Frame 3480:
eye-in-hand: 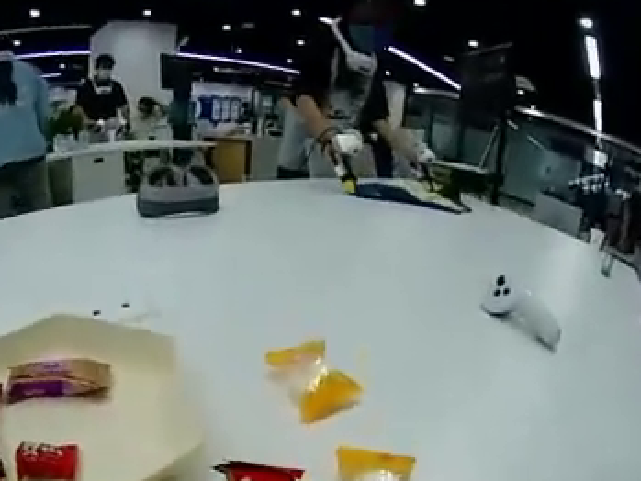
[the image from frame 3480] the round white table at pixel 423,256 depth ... 68.3cm.
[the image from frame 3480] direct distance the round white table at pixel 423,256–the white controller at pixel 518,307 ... 23.8cm.
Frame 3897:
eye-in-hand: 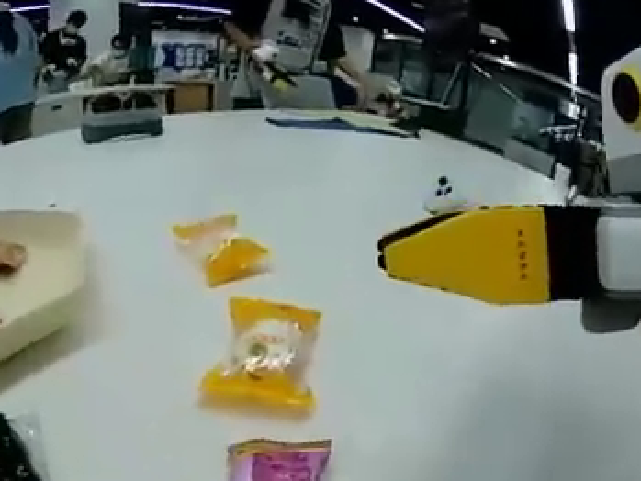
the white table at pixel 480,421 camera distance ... 18.4cm.
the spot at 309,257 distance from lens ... 31.5cm.
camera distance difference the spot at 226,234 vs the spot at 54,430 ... 15.9cm.
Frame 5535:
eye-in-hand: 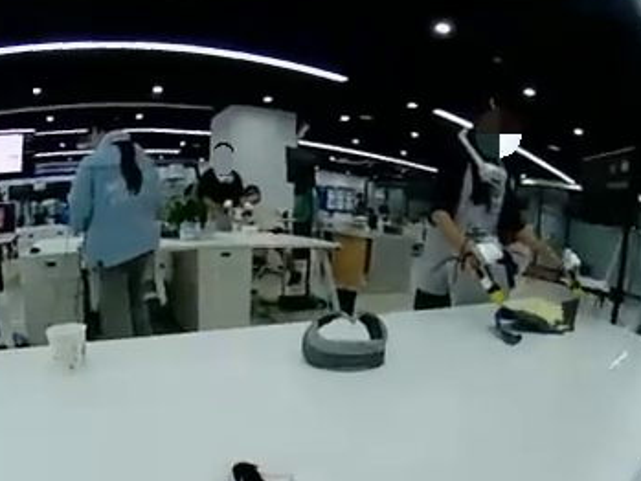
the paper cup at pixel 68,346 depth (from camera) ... 53.2cm.
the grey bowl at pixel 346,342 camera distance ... 70.7cm.
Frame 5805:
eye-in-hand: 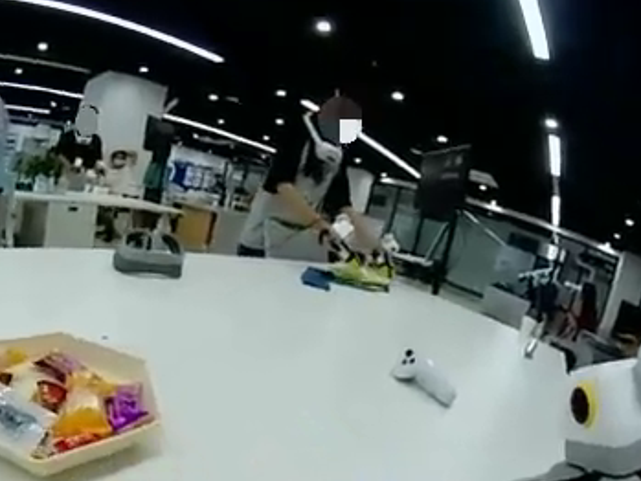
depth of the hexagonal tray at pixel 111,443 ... 22.6cm.
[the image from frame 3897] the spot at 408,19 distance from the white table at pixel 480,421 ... 611.9cm.
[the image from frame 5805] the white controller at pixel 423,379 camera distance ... 58.5cm.
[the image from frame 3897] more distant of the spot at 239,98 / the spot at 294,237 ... The spot at 239,98.
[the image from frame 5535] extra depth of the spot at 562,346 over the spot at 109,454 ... 62.5cm.
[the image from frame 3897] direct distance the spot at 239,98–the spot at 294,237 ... 130.5cm.
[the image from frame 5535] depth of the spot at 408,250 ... 478.2cm.
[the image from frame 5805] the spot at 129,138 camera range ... 498.5cm.
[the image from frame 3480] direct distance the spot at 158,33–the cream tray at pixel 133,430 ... 596.0cm.
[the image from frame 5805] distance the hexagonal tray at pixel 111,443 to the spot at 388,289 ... 137.9cm.
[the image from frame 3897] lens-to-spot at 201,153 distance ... 60.1cm.
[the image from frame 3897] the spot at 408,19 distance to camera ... 505.6cm.
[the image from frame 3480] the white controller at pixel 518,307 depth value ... 46.6cm.
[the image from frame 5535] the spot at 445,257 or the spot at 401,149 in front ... The spot at 445,257.
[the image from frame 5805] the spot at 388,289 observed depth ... 153.6cm.
